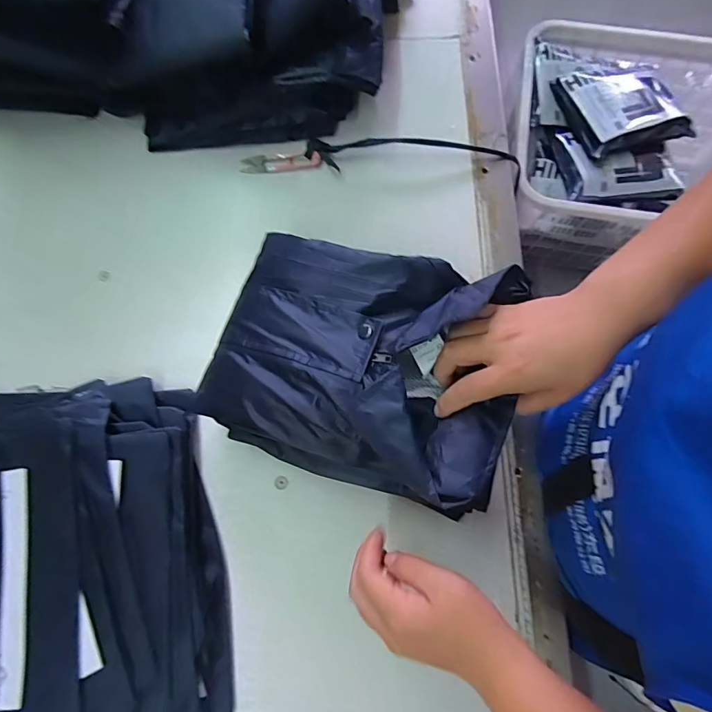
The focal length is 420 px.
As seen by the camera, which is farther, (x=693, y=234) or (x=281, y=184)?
(x=281, y=184)

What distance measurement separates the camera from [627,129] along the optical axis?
1084 mm

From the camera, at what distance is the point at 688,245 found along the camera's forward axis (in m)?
0.29

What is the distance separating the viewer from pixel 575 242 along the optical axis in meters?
1.25

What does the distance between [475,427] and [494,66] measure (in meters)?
0.55

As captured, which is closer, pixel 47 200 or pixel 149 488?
pixel 149 488

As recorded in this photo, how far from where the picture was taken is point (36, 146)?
1.830 feet

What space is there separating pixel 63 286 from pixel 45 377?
0.390 feet

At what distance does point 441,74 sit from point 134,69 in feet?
1.30

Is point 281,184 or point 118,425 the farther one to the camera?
point 281,184

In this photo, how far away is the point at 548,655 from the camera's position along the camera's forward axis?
16.28 inches

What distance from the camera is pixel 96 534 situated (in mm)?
403

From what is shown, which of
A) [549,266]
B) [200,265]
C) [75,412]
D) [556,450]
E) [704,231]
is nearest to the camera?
[704,231]

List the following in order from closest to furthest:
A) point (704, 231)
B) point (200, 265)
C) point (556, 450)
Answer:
1. point (704, 231)
2. point (556, 450)
3. point (200, 265)

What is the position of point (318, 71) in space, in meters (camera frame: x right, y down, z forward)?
(-0.044, -0.331, 0.486)

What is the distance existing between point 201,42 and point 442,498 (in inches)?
21.13

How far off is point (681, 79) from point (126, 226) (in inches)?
66.66

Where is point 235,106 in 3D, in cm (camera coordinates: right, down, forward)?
(-14.8, -30.7, 51.4)

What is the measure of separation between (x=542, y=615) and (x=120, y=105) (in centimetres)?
76.6

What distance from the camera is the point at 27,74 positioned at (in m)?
0.48

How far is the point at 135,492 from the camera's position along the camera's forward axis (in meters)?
0.42

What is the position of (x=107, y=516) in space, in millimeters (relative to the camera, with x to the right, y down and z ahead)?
(-238, 153, 407)

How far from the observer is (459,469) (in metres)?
0.31
